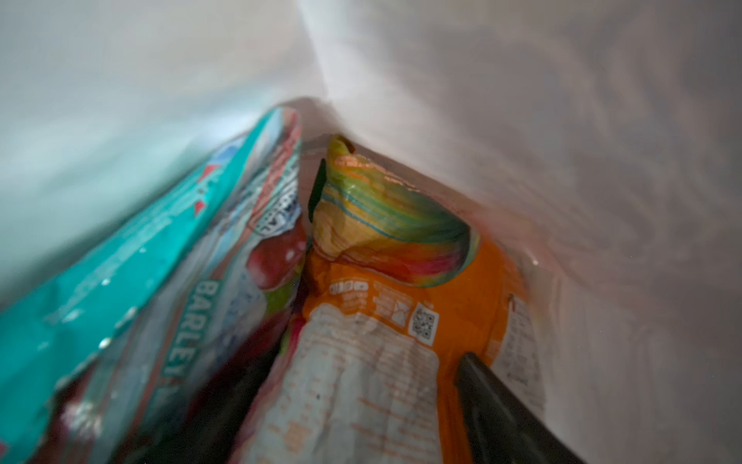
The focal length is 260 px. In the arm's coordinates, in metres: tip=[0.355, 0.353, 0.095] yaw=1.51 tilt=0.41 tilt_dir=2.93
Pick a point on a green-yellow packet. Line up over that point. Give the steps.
Green-yellow packet: at (382, 224)
Where the gripper would land: (357, 368)
Gap right in the image ≈ 0.009 m
Gap up in the image ≈ 0.049 m
Image right, in the arm's axes = (cos(yaw), sin(yaw)) = (cos(1.51), sin(1.51)) = (0.061, 0.998)
Image up, in the arm's axes = (-sin(yaw), cos(yaw)) = (-0.998, 0.061)
Move = gap right · image right + gap up · image up = 0.009 · (0.061, 0.998) + 0.049 · (-0.998, 0.061) = (-0.048, 0.012) m
Target = tip + move = (0.355, 0.353) + (-0.048, 0.012) = (0.307, 0.365) m
Length of the move = √((-0.048)² + 0.012²) = 0.049 m
Lined up already (within 0.02 m)? 0.049 ≥ 0.02, so no
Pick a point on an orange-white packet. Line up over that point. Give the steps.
Orange-white packet: at (382, 342)
Where the gripper would land: (357, 368)
Gap right in the image ≈ 0.007 m
Gap up in the image ≈ 0.014 m
Image right, in the arm's axes = (cos(yaw), sin(yaw)) = (cos(1.51), sin(1.51)) = (0.061, 0.998)
Image up, in the arm's axes = (-sin(yaw), cos(yaw)) = (-0.998, 0.061)
Move = gap right · image right + gap up · image up = 0.007 · (0.061, 0.998) + 0.014 · (-0.998, 0.061) = (-0.014, 0.008) m
Target = tip + move = (0.355, 0.353) + (-0.014, 0.008) = (0.341, 0.361) m
Length of the move = √((-0.014)² + 0.008²) = 0.016 m
Lined up already (within 0.02 m)? 0.016 < 0.02, so yes
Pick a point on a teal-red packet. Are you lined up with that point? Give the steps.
Teal-red packet: at (160, 281)
Where the gripper would land: (357, 368)
Gap right in the image ≈ -0.044 m
Gap up in the image ≈ 0.040 m
Image right, in the arm's axes = (cos(yaw), sin(yaw)) = (cos(1.51), sin(1.51)) = (0.061, 0.998)
Image up, in the arm's axes = (-sin(yaw), cos(yaw)) = (-0.998, 0.061)
Move = gap right · image right + gap up · image up = -0.044 · (0.061, 0.998) + 0.040 · (-0.998, 0.061) = (-0.043, -0.041) m
Target = tip + move = (0.355, 0.353) + (-0.043, -0.041) = (0.312, 0.312) m
Length of the move = √((-0.043)² + (-0.041)²) = 0.059 m
Lined up (within 0.02 m)? 0.059 ≥ 0.02, so no
